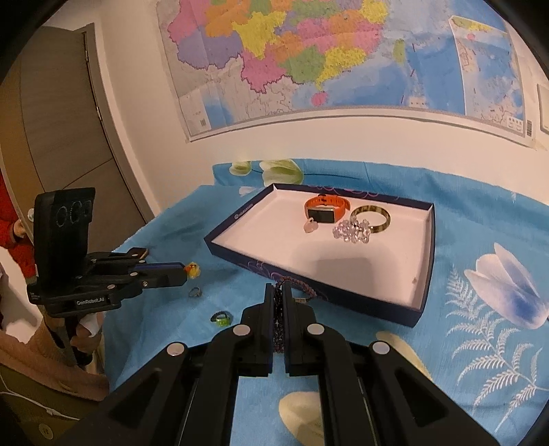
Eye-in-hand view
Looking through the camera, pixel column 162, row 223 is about 46.2cm away.
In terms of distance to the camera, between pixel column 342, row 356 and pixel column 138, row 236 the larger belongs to pixel column 138, row 236.
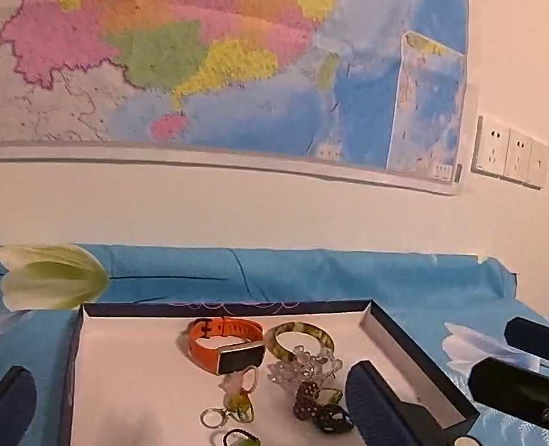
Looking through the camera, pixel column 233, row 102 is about 39.3cm away.
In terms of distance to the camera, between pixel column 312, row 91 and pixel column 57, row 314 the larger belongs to pixel column 312, row 91.
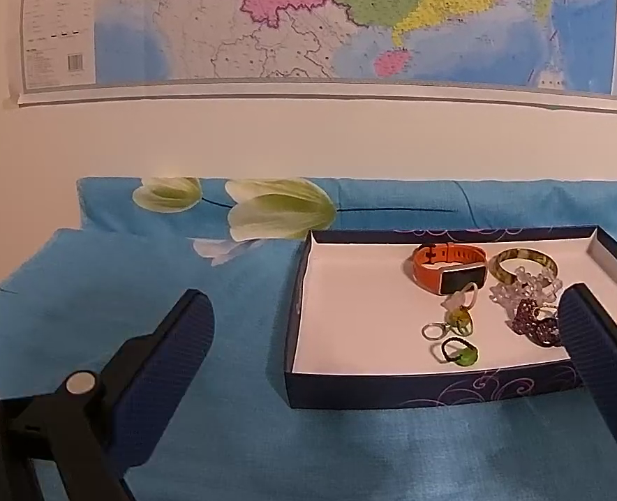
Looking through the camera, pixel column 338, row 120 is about 44.7cm away.
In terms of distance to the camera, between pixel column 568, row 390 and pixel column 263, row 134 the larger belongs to pixel column 263, row 134.
